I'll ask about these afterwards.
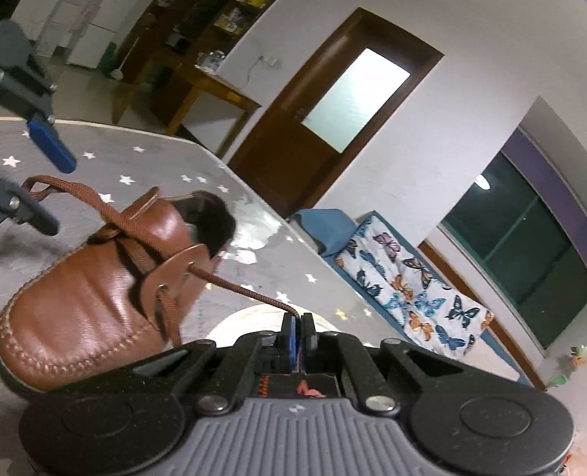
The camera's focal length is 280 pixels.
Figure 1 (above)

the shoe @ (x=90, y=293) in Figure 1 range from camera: 0.4 feet.
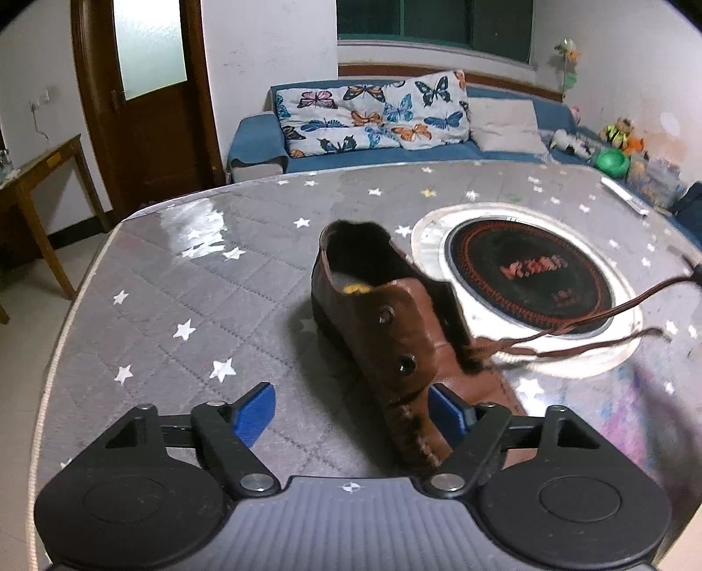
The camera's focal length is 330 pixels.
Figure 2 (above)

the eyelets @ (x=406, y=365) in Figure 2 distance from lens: 0.6 feet.
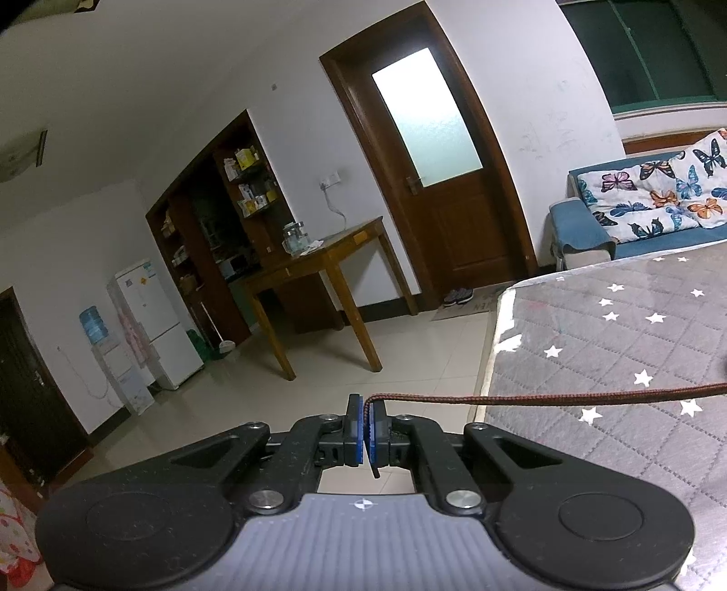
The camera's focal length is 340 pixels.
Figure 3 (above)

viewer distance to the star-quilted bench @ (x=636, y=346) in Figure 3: 1.0 feet.
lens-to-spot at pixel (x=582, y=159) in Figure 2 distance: 5.8 feet.
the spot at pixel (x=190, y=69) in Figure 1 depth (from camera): 5.2 feet.
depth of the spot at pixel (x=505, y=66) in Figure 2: 6.9 feet.
